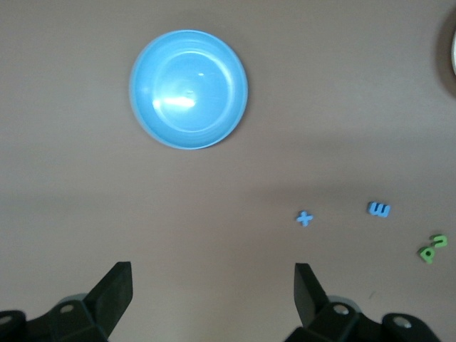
Tell me if the blue plate located at (x=189, y=88) is wider than 6 inches.
yes
So how far is the blue plate located at (x=189, y=88) from the cross located at (x=304, y=219)?
My estimate is 12.8 inches.
what is distance of the blue plate located at (x=189, y=88) to the camera
The depth is 19.3 inches.
